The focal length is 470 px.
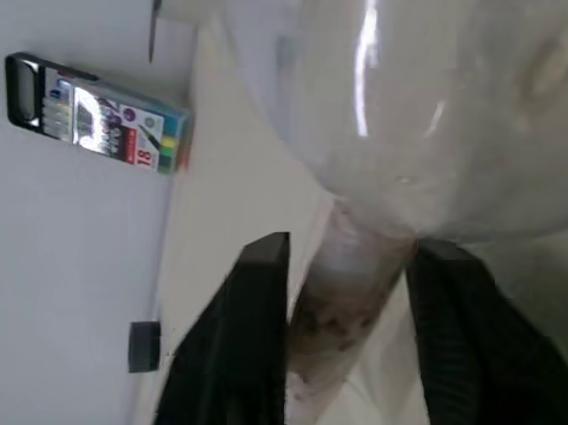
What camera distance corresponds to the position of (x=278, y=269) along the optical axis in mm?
77

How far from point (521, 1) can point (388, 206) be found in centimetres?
3.9

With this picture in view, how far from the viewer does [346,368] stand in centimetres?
10.5

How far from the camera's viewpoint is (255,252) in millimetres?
83

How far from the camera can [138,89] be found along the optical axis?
1.774 ft

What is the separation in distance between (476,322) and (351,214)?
29 mm

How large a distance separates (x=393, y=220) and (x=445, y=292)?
0.016m

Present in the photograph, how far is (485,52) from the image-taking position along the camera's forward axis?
0.075m

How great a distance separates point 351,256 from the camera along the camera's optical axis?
3.32 inches

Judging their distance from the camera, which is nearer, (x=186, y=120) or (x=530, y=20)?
(x=530, y=20)

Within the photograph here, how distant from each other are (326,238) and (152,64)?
0.498 meters

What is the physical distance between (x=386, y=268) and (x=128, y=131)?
1.480ft

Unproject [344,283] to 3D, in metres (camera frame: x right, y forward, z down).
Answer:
(0.011, 0.086, 0.013)

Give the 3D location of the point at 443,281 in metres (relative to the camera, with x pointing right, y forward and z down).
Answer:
(0.025, 0.072, 0.011)

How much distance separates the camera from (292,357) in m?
0.099

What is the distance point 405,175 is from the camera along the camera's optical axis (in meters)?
0.078

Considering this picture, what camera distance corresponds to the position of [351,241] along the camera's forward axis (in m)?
0.084

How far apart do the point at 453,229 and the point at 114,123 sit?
463 millimetres

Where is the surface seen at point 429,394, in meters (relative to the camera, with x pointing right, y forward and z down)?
(0.024, 0.076, 0.030)
